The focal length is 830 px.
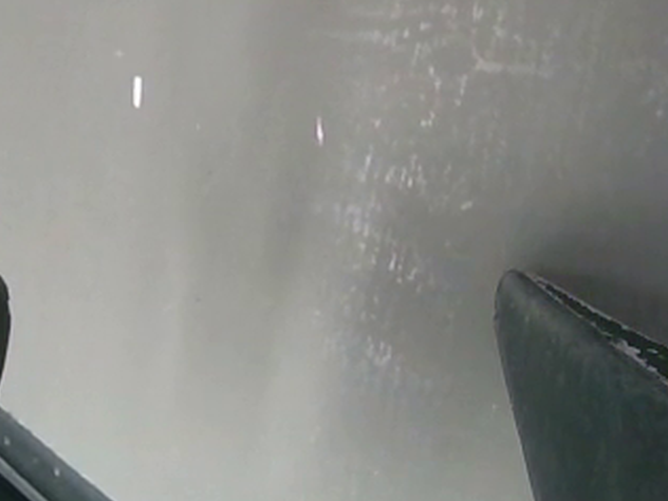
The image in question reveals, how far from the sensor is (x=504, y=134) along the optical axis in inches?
6.03

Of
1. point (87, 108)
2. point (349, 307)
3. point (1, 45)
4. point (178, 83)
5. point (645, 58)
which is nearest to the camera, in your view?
point (645, 58)

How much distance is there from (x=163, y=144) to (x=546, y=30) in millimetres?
104

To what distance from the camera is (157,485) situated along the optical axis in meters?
0.23

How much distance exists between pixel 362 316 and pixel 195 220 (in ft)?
0.18

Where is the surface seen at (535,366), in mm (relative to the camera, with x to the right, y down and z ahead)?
(32, 18, 135)

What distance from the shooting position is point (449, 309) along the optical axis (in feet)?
0.54

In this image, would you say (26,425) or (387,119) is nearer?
(387,119)

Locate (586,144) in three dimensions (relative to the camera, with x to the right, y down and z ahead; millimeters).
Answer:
(43, -18, 144)

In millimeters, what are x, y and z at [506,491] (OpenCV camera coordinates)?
(32, 45, 163)

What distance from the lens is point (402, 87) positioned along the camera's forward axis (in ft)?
0.54

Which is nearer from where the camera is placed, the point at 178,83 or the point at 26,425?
the point at 178,83

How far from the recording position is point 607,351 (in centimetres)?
11.0

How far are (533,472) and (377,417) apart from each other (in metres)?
0.05

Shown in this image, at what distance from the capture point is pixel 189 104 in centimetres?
20.2

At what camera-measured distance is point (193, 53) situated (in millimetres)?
199

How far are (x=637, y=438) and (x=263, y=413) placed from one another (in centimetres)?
11.3

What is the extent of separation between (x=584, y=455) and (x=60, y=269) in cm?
17.4

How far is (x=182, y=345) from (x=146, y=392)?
22 millimetres

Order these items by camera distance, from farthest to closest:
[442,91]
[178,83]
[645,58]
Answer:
[178,83], [442,91], [645,58]

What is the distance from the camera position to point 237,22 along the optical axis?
0.621ft

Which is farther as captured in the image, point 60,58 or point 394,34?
point 60,58

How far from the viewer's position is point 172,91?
0.20 meters
